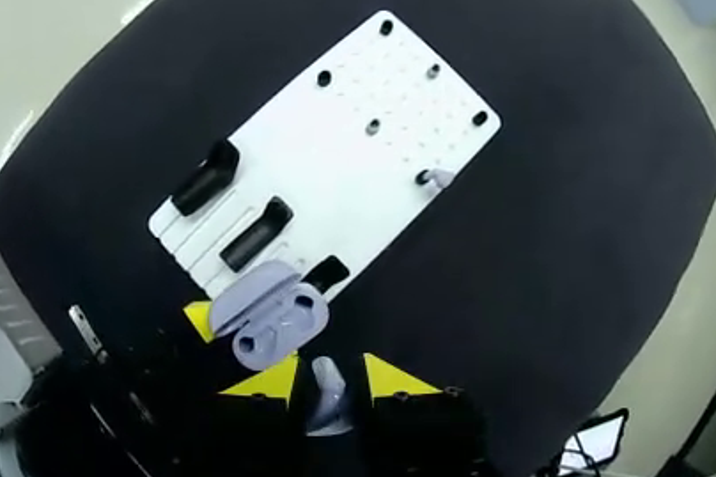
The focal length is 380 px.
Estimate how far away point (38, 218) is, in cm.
29.0
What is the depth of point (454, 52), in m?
0.33
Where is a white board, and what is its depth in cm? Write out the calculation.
Pixel: (342, 171)
Edge pixels: (262, 109), (388, 243)
Apparent span = √((388 - 262)² + (243 - 109)²) = 184 px
Physical span ≈ 15.7 cm
Distance = focal length · physical span / apparent span = 380 · 15.7 / 184 = 32.4 cm
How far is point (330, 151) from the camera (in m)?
0.31
